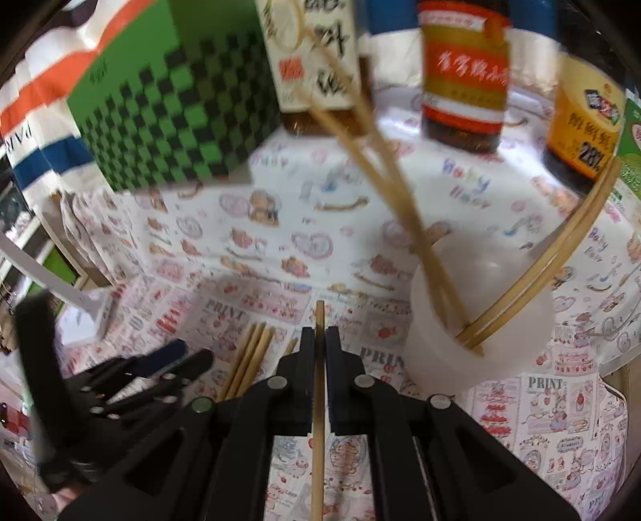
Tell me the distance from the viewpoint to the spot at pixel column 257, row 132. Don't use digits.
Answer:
sixteen centimetres
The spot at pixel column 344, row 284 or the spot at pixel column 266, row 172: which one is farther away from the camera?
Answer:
the spot at pixel column 344, row 284
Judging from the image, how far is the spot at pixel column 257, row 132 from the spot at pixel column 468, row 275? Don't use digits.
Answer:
nineteen centimetres
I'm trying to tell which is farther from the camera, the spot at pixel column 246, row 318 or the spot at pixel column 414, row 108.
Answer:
the spot at pixel column 246, row 318
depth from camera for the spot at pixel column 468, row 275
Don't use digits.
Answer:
sixteen centimetres
